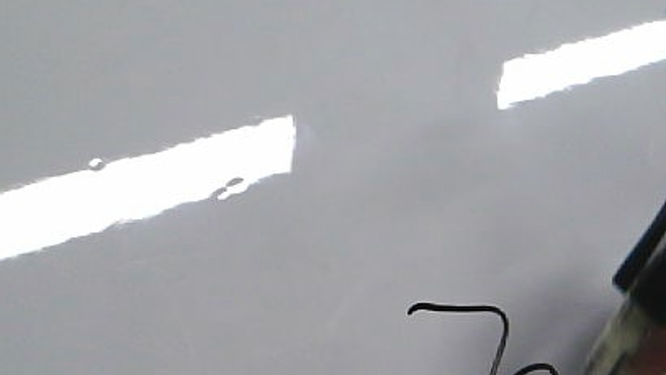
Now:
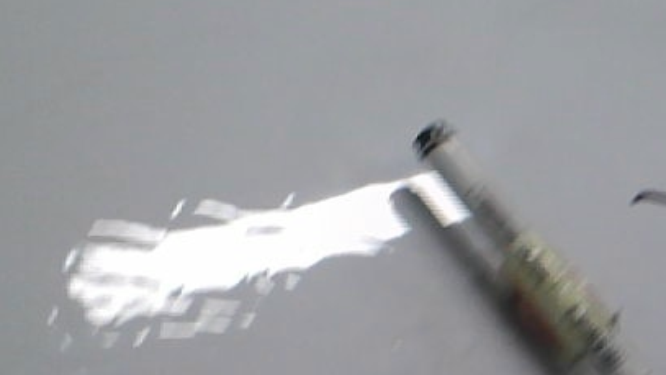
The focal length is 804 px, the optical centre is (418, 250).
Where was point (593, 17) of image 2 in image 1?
[375, 143]
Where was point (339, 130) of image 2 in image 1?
[157, 285]
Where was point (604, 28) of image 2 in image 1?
[384, 153]
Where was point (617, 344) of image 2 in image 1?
out of view
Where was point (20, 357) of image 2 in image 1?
out of view
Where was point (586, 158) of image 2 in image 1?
[369, 281]
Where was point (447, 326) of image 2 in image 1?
out of view
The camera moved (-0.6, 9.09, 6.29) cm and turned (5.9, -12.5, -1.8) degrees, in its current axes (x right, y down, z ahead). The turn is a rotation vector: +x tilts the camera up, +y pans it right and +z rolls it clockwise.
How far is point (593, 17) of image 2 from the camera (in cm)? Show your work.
Same point in image 1: (375, 143)
Lens distortion: small
Corrected for the turn = (375, 143) rotated by (-5.9, 12.5, 1.8) degrees = (554, 227)
Disparity in y = 227 − 17 = 210 px
Pixels from centre = 227 − 250 = -23 px
Depth = (focal length × move down − pixels from centre × move ahead) / disparity = (804 × 9.09 − (-23) × 6.29) / 210 = (7308.36 − (-144.67)) / 210 = 7453.03 / 210 = 35.5 cm
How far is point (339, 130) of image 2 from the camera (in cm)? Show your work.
Same point in image 1: (157, 285)
Lens distortion: small
Corrected for the turn = (157, 285) rotated by (-5.9, 12.5, 1.8) degrees = (337, 360)
Disparity in y = 360 − 130 = 230 px
Pixels from centre = 360 − 250 = 110 px
Depth = (focal length × move down − pixels from centre × move ahead) / disparity = (804 × 9.09 − 110 × 6.29) / 230 = (7308.36 − 691.9) / 230 = 6616.46 / 230 = 28.8 cm
